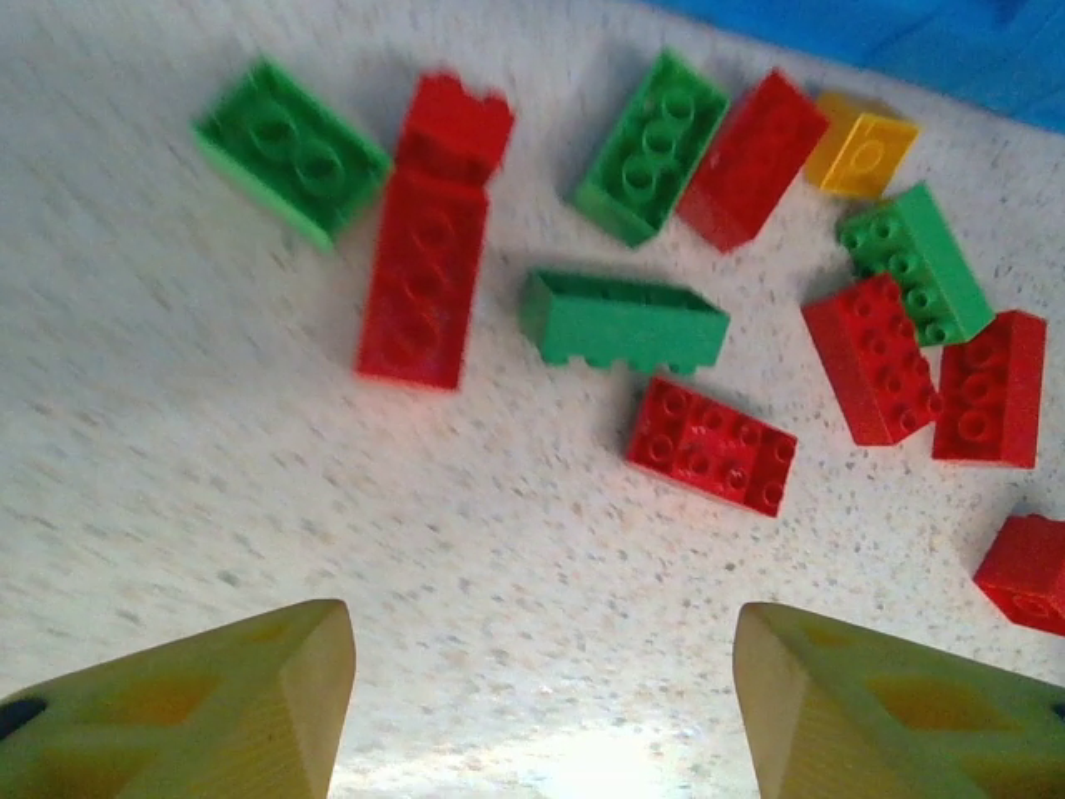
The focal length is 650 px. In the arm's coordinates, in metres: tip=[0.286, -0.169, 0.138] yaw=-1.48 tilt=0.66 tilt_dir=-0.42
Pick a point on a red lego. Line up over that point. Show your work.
Red lego: at (992, 373)
Going straight down, the gripper lands at: (406, 535)
Offset right in the image: about 0.238 m
Offset up in the image: about 0.062 m
Image right, in the arm's axes = (cos(yaw), sin(yaw)) = (cos(-1.48), sin(-1.48)) = (0.091, -0.996)
Image up, in the arm's axes = (-sin(yaw), cos(yaw)) = (0.996, 0.091)
Move = offset right * image right + offset up * image up = 0.238 * (0.091, -0.996) + 0.062 * (0.996, 0.091) = (0.083, -0.231) m
Goal = tip + move = (0.286, -0.169) + (0.083, -0.231) = (0.369, -0.400) m
Length of the move = sqrt(0.083^2 + (-0.231)^2) = 0.245 m
Lined up before the move (within 0.02 m)? 0.245 >= 0.02, so no
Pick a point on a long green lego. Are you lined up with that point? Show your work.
Long green lego: at (272, 137)
Going straight down, the gripper lands at: (406, 535)
Offset right in the image: about -0.045 m
Offset up in the image: about 0.119 m
Image right, in the arm's axes = (cos(yaw), sin(yaw)) = (cos(-1.48), sin(-1.48)) = (0.091, -0.996)
Image up, in the arm's axes = (-sin(yaw), cos(yaw)) = (0.996, 0.091)
Move = offset right * image right + offset up * image up = -0.045 * (0.091, -0.996) + 0.119 * (0.996, 0.091) = (0.114, 0.056) m
Goal = tip + move = (0.286, -0.169) + (0.114, 0.056) = (0.400, -0.113) m
Length of the move = sqrt(0.114^2 + 0.056^2) = 0.127 m
Lined up (within 0.02 m)? 0.127 >= 0.02, so no
